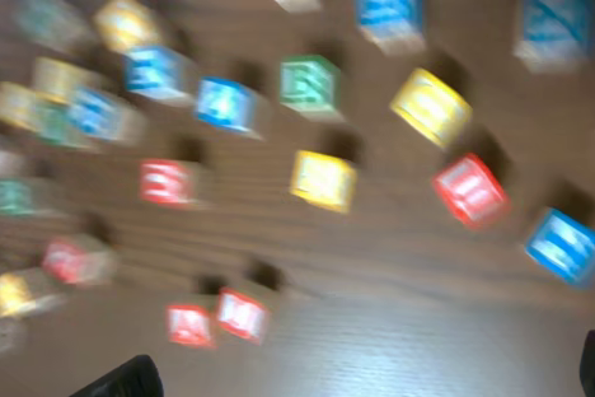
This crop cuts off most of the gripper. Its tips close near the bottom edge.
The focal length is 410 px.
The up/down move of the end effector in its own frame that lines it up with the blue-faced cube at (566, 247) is 3.7 centimetres down.
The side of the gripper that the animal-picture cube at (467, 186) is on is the right.
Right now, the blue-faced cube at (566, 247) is 18.6 centimetres from the gripper tips.
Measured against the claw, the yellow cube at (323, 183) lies left.
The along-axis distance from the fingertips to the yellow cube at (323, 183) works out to 18.3 centimetres.
